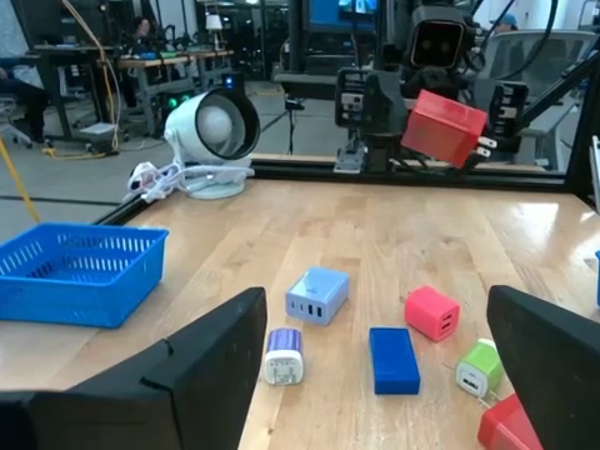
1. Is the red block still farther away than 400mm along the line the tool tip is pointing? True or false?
False
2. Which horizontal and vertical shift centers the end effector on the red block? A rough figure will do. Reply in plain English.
Slide 71mm to the right and 24mm up.
